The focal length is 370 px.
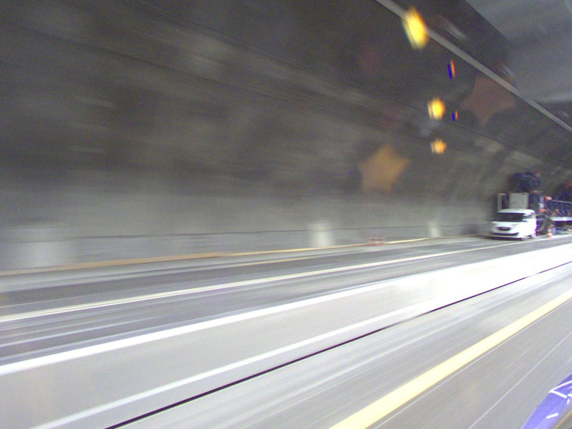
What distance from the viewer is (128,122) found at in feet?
30.5

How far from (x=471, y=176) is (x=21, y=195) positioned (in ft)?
79.5

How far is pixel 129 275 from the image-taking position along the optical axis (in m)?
8.27

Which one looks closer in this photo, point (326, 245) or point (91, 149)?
point (91, 149)

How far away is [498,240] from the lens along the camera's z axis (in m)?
21.4

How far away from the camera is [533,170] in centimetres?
2846

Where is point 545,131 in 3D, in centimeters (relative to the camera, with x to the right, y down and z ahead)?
(1695, -526, 2471)

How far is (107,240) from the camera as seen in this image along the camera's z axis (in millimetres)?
9535

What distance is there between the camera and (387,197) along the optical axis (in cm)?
1857

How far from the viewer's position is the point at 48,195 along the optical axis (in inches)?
337

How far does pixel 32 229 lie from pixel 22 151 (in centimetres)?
175

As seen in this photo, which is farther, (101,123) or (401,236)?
(401,236)

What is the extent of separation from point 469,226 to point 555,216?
9.77 meters

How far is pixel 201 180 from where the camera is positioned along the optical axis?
446 inches

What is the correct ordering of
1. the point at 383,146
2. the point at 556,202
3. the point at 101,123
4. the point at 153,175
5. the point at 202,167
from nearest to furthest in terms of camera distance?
1. the point at 101,123
2. the point at 153,175
3. the point at 202,167
4. the point at 383,146
5. the point at 556,202

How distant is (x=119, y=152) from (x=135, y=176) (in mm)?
781

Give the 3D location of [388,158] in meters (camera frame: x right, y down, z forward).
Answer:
(4.83, -2.54, 17.42)

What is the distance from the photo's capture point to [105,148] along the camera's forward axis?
30.1ft

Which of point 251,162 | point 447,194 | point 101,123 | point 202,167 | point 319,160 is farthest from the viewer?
point 447,194

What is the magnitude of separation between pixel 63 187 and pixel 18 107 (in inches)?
76.5

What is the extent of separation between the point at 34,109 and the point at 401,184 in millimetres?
16137

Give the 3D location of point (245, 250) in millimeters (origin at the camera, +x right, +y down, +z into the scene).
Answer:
(-1387, 1171, 12478)

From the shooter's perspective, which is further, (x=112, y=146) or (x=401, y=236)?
(x=401, y=236)
